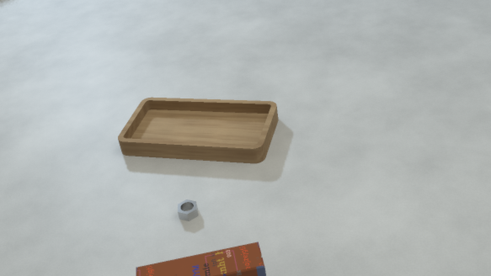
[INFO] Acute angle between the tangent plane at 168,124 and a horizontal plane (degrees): 0
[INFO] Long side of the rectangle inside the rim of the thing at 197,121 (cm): 10.7
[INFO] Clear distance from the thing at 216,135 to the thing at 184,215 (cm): 5.0
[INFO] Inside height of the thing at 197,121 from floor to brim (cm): 0.9
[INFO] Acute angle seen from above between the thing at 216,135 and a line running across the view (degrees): 14
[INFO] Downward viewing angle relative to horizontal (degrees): 36
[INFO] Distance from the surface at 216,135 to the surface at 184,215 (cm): 8.8
